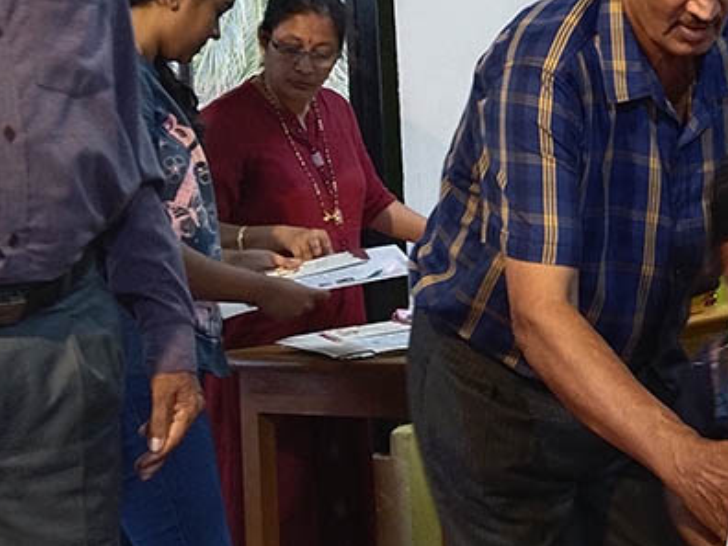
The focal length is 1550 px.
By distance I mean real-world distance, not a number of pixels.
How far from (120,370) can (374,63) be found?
7.57ft

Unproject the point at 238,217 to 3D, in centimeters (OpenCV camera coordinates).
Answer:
(-24, -11, 319)

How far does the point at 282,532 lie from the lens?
10.8ft

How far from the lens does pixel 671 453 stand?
1.32 m

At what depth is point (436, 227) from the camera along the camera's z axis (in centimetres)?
167

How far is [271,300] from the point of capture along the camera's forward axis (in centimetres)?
252

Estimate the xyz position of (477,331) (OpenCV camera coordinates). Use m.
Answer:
(0.12, 0.06, 1.59)

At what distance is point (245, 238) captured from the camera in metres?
2.96

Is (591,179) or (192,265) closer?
(591,179)

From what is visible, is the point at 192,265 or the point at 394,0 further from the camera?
the point at 394,0

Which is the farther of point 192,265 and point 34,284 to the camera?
point 192,265

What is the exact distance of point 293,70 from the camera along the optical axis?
3104 mm

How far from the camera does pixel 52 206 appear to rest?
63.2 inches

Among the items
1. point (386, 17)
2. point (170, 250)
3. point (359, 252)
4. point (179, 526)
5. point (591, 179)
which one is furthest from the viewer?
point (386, 17)

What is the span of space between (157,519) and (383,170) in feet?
5.99

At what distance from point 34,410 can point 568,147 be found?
23.2 inches

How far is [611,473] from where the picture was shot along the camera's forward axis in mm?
1604

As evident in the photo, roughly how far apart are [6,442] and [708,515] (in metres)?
0.70

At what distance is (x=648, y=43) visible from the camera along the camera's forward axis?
149 centimetres

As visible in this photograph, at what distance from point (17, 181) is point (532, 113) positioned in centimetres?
51

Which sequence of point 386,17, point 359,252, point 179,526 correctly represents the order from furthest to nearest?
point 386,17
point 359,252
point 179,526

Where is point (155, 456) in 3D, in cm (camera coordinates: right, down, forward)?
(-23, 21, 183)

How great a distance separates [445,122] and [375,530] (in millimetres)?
1229
